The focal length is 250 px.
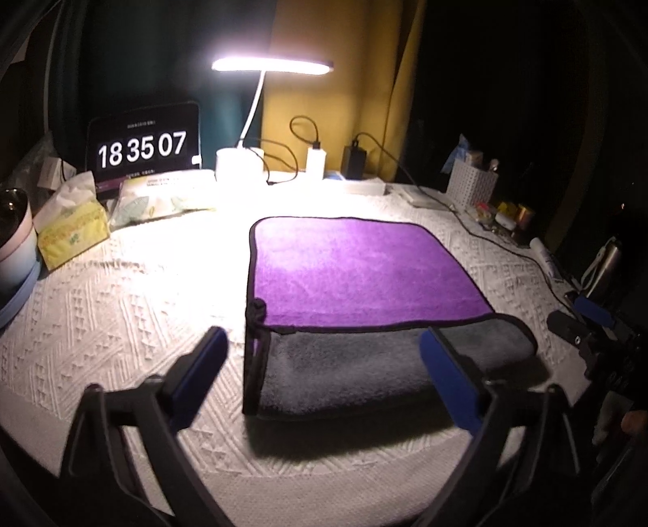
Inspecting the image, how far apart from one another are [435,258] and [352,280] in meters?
0.149

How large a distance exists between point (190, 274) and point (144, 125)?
352 mm

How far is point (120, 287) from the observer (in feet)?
0.691

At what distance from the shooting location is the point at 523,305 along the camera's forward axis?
0.284 m

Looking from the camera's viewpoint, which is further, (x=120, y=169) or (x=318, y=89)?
(x=318, y=89)

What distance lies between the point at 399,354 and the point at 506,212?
603mm

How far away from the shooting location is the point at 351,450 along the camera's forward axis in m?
0.139

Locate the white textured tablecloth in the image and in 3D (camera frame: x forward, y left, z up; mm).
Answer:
(122, 308), at (192, 207, -49)

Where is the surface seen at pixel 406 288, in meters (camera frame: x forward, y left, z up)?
(0.283, -0.100, -0.032)

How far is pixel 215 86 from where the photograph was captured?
368 mm

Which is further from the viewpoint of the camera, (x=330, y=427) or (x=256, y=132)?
(x=256, y=132)

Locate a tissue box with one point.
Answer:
[73, 231]

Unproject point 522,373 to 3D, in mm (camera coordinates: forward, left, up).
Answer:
(187, -222, -124)

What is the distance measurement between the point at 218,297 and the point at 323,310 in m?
0.108

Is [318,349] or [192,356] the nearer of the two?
[192,356]

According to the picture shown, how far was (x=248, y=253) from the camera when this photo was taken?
297 millimetres

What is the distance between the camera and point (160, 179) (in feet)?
1.132

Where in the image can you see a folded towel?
[365,276]

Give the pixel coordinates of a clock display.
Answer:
[144, 148]

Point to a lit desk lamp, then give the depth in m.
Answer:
(271, 65), 0.237 m

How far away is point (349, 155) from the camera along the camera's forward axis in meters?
0.469

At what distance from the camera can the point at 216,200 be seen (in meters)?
0.367
